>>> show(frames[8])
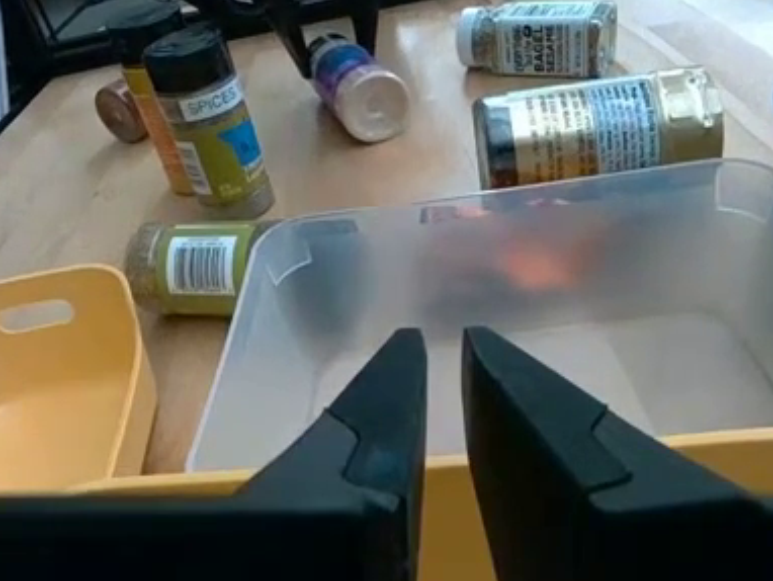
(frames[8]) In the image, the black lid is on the left.
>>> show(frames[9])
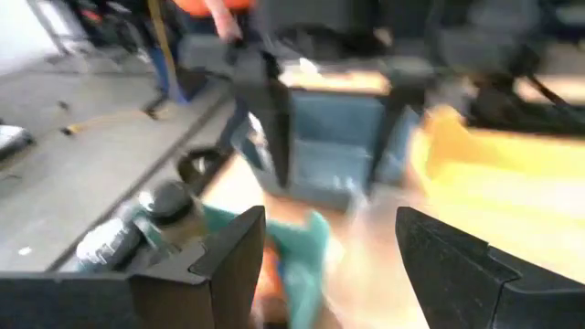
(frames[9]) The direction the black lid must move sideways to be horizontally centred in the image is right.
